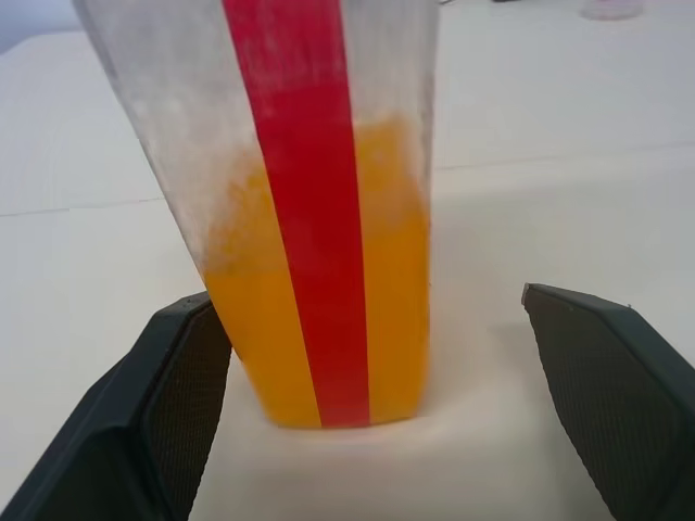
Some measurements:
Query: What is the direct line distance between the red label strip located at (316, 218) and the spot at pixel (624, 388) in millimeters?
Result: 55 mm
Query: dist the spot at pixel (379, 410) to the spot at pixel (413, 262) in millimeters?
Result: 43 mm
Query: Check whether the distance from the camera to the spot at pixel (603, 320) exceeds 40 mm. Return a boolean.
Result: true
